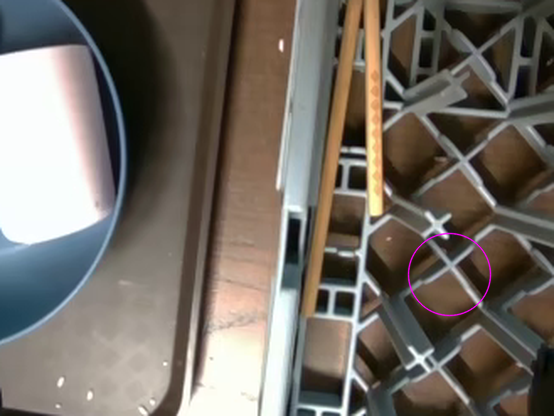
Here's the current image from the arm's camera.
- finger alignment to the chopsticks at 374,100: right: 5.3 centimetres, up: 1.0 centimetres
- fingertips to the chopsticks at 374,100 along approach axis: 16.5 centimetres
